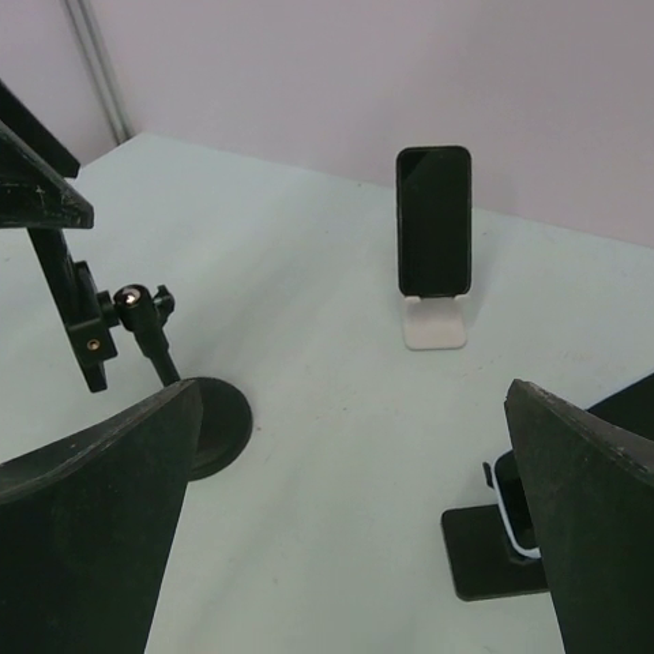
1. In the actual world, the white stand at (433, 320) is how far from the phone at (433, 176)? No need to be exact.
My estimate is 16 cm.
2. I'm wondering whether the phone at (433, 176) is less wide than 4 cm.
Nope.
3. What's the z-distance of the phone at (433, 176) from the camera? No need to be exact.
Estimated at 52 cm.
